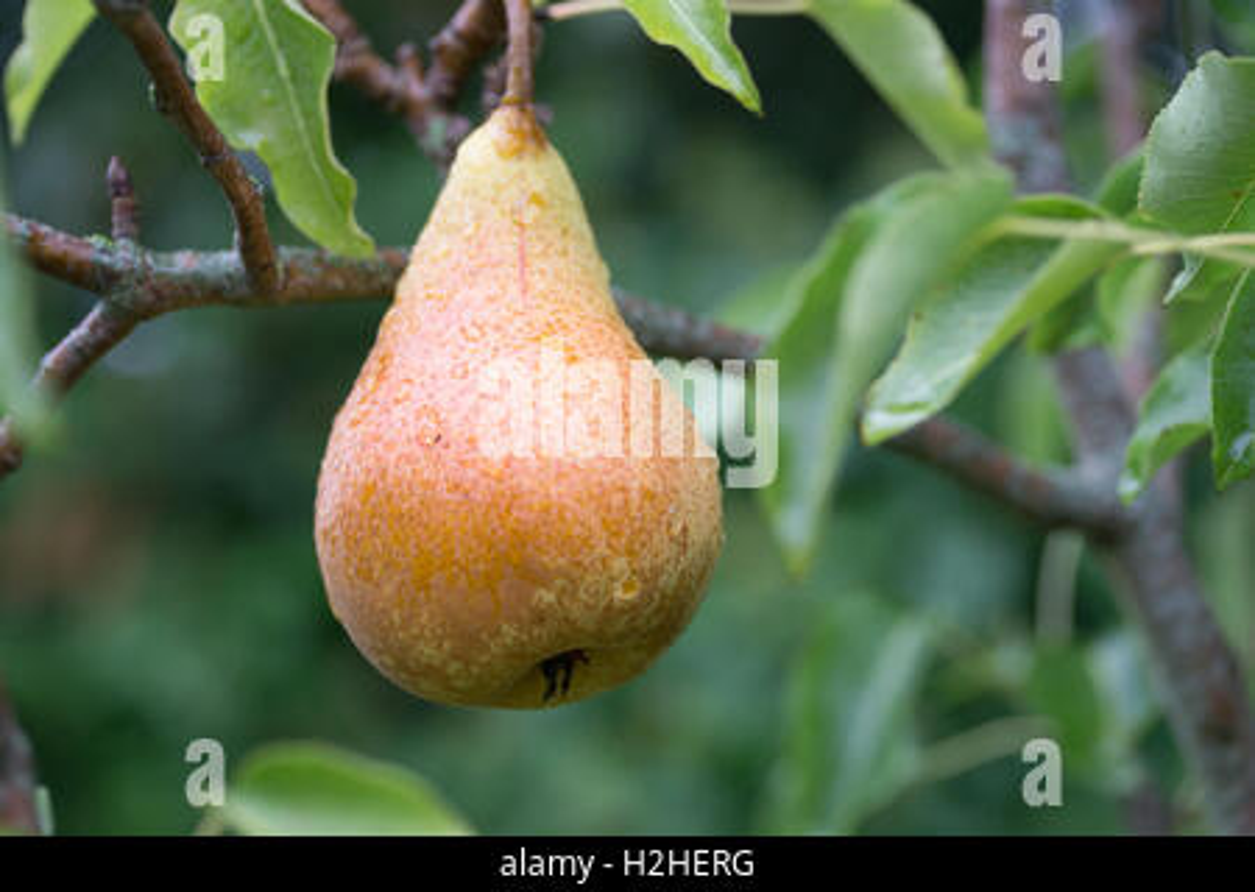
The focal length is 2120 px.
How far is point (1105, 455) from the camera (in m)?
0.519
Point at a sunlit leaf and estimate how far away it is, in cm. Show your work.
Position in the image: (333, 798)
Endpoints: (230, 787), (464, 820)
Span in the image = sqrt((464 - 230)^2 + (820 - 787)^2) = 236 px
True span: about 5.0 cm
Distance from the camera = focal length * true span / span in the image = 2120 * 5.0 / 236 = 44.9 cm
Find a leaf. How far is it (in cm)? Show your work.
Position in the image: (860, 327)
Endpoints: (768, 514), (935, 174)
Span in the image = sqrt((935 - 768)^2 + (514 - 174)^2) = 379 px
True span: about 6.6 cm
Distance from the camera = focal length * true span / span in the image = 2120 * 6.6 / 379 = 36.9 cm
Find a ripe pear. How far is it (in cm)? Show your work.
Position in the image: (511, 514)
Endpoints: (500, 112), (522, 703)
Span in the image = sqrt((522 - 500)^2 + (703 - 112)^2) = 591 px
True span: about 9.8 cm
Distance from the camera = focal length * true span / span in the image = 2120 * 9.8 / 591 = 35.2 cm
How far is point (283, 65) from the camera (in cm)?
37.5
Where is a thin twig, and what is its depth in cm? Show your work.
Position in the image: (124, 202)
Endpoints: (115, 157), (129, 241)
Span in the image = sqrt((129 - 115)^2 + (241 - 157)^2) = 85 px
True span: about 1.5 cm
Distance from the camera = focal length * true span / span in the image = 2120 * 1.5 / 85 = 37.4 cm
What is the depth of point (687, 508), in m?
0.354
